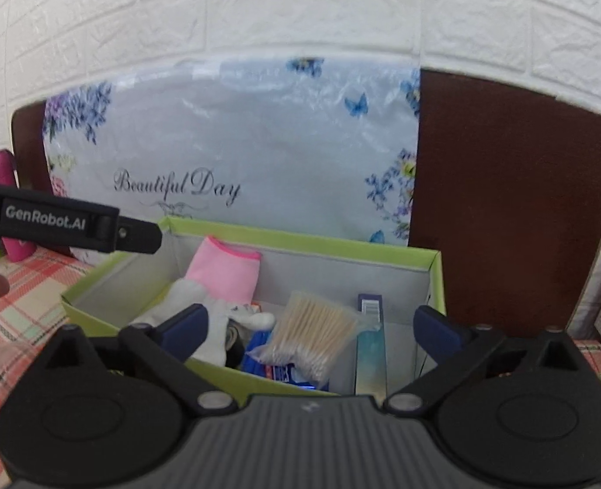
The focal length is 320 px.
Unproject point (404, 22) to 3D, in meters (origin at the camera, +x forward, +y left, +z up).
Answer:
(0.214, -0.086, 0.183)

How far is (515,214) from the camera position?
0.236m

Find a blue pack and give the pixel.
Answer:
(274, 371)

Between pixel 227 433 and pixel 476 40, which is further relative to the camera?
pixel 476 40

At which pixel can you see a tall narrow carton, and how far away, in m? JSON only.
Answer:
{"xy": [370, 347], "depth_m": 0.238}

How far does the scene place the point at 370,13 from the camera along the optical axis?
0.217 m

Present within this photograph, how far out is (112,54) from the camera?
11.44 inches

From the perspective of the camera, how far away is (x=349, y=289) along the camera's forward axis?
0.298 metres

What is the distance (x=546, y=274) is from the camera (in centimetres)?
24.7

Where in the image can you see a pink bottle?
(1,172)

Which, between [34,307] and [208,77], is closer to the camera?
[208,77]

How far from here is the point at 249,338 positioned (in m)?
0.241

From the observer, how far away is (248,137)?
0.891 feet

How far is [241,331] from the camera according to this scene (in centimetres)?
24.9

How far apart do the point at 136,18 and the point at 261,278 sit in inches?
12.79

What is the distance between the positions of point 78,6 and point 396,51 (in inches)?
16.34

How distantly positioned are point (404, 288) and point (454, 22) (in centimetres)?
23.9

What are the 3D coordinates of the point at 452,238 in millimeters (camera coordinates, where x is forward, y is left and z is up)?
(262, -132, 4)

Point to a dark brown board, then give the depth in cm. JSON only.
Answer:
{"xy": [514, 190], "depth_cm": 22.8}

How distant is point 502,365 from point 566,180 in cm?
23.8
